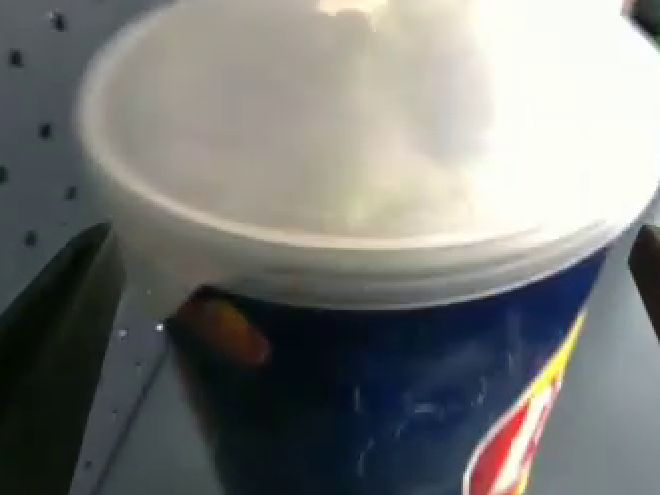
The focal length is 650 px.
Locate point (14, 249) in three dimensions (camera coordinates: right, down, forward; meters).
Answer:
(-0.100, 0.001, 0.206)

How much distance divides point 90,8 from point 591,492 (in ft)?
0.849

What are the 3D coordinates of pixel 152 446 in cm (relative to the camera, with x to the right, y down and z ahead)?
(-7.5, 8.5, 27.1)

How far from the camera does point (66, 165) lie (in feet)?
0.758

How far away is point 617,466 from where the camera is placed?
24.7 centimetres

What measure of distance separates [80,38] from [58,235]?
0.071m

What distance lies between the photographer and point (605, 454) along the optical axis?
0.825ft

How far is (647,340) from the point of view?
292 millimetres

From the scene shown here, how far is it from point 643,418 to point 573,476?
0.043 metres

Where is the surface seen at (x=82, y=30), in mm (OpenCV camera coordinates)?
(-88, -77, 235)

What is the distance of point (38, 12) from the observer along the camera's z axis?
21.2cm

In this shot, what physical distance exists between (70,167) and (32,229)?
0.096ft

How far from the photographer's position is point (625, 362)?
11.18 inches

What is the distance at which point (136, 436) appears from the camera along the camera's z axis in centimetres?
27.4

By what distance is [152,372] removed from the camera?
0.292 meters

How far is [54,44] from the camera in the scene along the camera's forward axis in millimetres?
221
